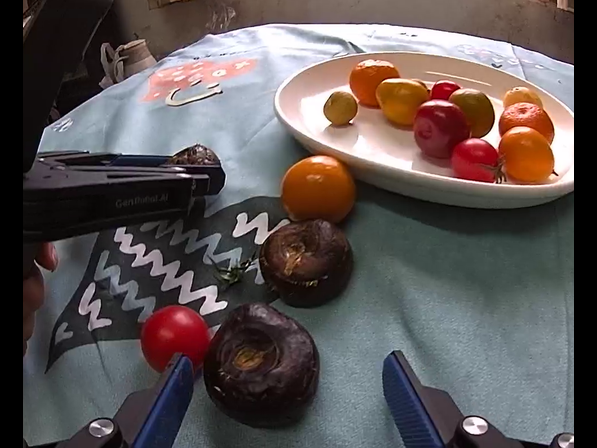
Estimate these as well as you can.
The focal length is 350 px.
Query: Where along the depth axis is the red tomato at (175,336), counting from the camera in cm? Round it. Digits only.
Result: 13
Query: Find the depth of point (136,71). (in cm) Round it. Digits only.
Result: 92
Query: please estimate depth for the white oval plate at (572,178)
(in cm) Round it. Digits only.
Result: 15
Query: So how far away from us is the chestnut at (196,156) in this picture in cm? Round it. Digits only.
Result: 21
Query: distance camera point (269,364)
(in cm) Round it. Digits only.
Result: 11
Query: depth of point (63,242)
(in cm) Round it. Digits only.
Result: 21
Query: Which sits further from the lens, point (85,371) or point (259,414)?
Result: point (85,371)
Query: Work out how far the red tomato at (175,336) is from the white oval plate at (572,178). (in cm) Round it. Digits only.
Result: 22
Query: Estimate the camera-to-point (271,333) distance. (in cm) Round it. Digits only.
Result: 12
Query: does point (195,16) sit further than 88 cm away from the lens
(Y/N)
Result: Y.
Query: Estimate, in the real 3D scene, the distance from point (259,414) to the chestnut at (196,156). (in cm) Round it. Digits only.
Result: 16
